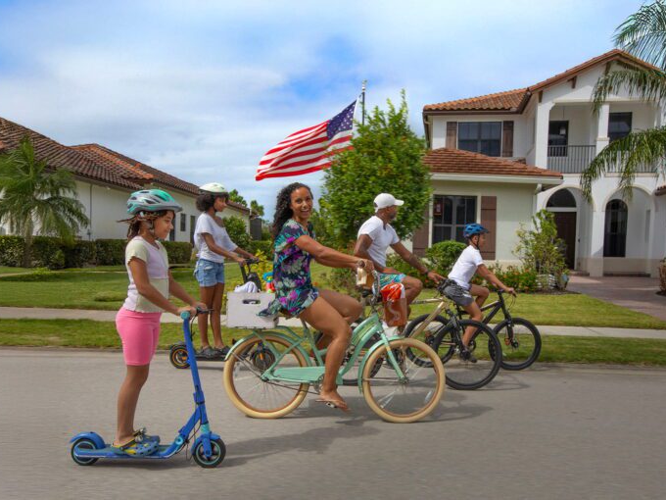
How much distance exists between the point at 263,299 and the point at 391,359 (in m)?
1.19

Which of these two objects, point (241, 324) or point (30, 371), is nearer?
point (241, 324)

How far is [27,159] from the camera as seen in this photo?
19747 mm

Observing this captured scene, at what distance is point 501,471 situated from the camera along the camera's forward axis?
12.5 ft

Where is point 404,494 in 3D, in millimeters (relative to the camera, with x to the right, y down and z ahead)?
(430, 1457, 3426)

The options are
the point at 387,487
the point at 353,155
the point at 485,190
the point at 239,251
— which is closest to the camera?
the point at 387,487

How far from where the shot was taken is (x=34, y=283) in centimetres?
1662

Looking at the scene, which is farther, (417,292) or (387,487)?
(417,292)

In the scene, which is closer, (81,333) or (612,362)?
(612,362)

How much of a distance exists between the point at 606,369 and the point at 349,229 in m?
5.57

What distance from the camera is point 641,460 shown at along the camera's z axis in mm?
4028

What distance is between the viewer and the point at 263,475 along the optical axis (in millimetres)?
3701

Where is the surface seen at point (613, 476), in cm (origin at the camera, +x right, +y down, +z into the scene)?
(183, 148, 373)

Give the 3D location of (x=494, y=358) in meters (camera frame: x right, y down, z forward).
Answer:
(1.73, 1.16, 6.16)

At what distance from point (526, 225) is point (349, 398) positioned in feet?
48.8

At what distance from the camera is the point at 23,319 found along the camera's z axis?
9748 millimetres

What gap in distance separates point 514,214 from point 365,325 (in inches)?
604

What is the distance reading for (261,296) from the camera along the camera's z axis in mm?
4837

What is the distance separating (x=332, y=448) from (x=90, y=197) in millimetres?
25494

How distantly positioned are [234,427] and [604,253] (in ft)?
80.8

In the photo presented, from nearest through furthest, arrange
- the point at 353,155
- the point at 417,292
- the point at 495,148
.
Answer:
the point at 417,292
the point at 353,155
the point at 495,148

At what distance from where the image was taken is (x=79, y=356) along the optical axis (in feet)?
24.2

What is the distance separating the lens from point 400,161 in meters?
10.6
